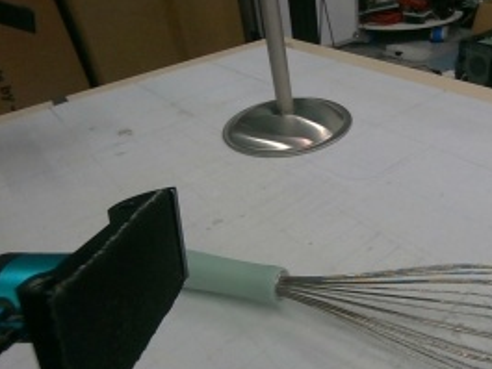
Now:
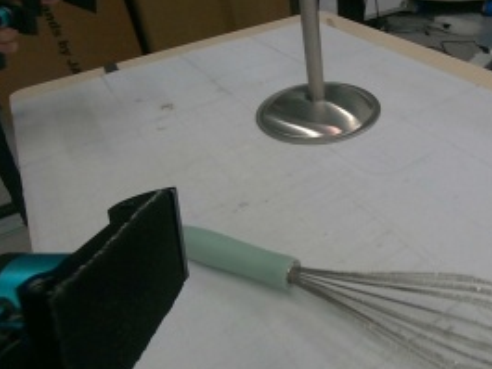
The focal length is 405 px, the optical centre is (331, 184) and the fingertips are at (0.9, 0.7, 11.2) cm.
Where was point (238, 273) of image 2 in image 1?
[219, 292]
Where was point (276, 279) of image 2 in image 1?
[263, 293]
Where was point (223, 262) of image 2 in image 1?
[203, 281]
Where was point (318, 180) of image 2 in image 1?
[295, 191]
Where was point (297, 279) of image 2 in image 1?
[287, 290]
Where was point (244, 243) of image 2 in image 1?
[223, 258]
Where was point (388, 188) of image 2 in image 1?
[371, 191]
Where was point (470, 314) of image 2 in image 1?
[480, 306]
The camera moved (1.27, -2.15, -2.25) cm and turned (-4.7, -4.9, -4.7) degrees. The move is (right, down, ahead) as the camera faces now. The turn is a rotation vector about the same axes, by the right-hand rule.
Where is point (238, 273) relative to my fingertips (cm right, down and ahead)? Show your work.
Match in image 1: (219, 292)
Lens distortion: small
Corrected for the turn = (219, 292) rotated by (4.7, 4.9, 4.7) degrees = (250, 248)
Disparity in y = 248 - 273 = -25 px
Pixels from centre = 248 - 184 = 64 px
Depth = (focal length * move down - pixels from centre * move ahead) / disparity = (405 * (-2.15) - 64 * (-2.25)) / (-25) = (-870.75 - (-144)) / (-25) = -726.75 / (-25) = 29.1 cm
Right of the camera = (x - centre x) * depth / focal length = (238 - 331) * 29.1 / 405 = -6.7 cm
Down from the camera = (y - centre y) * depth / focal length = (273 - 184) * 29.1 / 405 = 6.4 cm
From the fingertips = (right, down, depth) - fingertips = (-6.7, 6.4, 29.1) - (0.9, 0.7, 11.2) = (-7.6, 5.7, 17.9) cm
Would the fingertips close on that exact spot? no
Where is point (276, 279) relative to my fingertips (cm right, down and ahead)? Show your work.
Match in image 1: (263, 293)
Lens distortion: small
Corrected for the turn = (263, 293) rotated by (4.7, 4.9, 4.7) degrees = (292, 253)
Disparity in y = 253 - 279 = -26 px
Pixels from centre = 253 - 184 = 69 px
Depth = (focal length * move down - pixels from centre * move ahead) / disparity = (405 * (-2.15) - 69 * (-2.25)) / (-26) = (-870.75 - (-155.25)) / (-26) = -715.5 / (-26) = 27.5 cm
Right of the camera = (x - centre x) * depth / focal length = (276 - 331) * 27.5 / 405 = -3.7 cm
Down from the camera = (y - centre y) * depth / focal length = (279 - 184) * 27.5 / 405 = 6.5 cm
From the fingertips = (right, down, depth) - fingertips = (-3.7, 6.5, 27.5) - (0.9, 0.7, 11.2) = (-4.6, 5.8, 16.3) cm
Would the fingertips close on that exact spot? no
